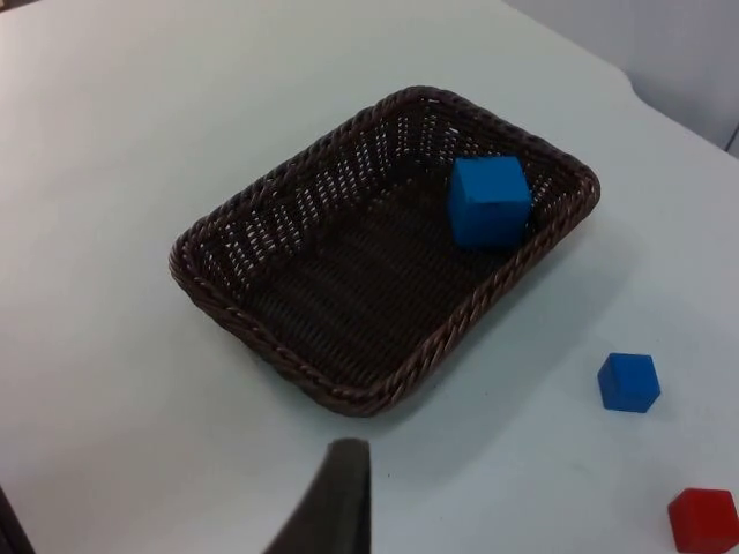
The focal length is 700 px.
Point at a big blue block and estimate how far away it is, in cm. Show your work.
Pixel: (489, 195)
Opposite edges: (489, 157), (489, 246)
Apparent size = 246 − 157 = 89 px
True size ≈ 6.9 cm
Distance from the camera = focal length × true size ÷ apparent size = 700 × 6.9 ÷ 89 = 54.3 cm
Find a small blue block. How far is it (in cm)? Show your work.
Pixel: (627, 375)
Opposite edges: (629, 354), (629, 411)
Apparent size = 411 − 354 = 57 px
True size ≈ 3.9 cm
Distance from the camera = focal length × true size ÷ apparent size = 700 × 3.9 ÷ 57 = 47.9 cm
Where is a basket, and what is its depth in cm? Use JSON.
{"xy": [331, 266], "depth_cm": 54.5}
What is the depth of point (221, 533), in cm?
42.0
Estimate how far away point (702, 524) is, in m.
0.411
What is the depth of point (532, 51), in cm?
77.9
